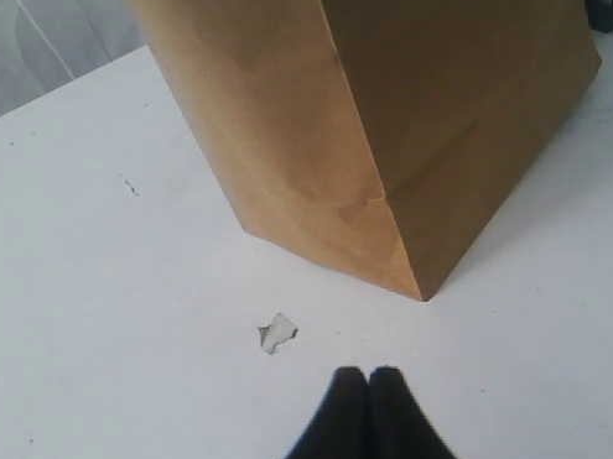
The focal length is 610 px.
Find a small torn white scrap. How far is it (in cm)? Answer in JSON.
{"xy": [281, 329], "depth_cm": 32.2}
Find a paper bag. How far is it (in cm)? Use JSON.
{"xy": [367, 115], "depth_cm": 23.2}
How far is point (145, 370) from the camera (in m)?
0.326
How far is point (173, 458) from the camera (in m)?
0.283
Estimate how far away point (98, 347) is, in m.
0.349
